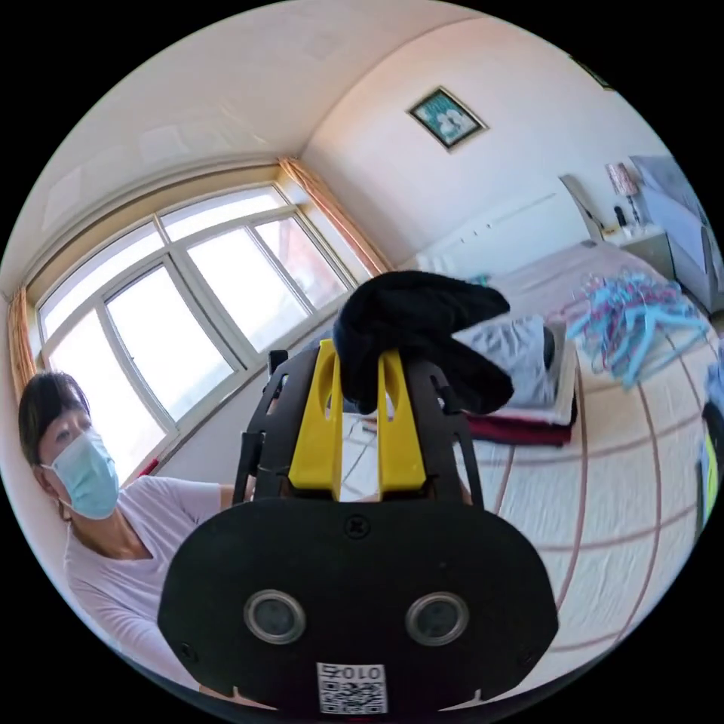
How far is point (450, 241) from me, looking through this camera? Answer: Point (450, 241) sits about 5.7 feet away.
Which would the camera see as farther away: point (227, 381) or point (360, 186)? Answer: Point (360, 186), by depth.
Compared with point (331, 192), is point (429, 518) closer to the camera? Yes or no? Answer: yes
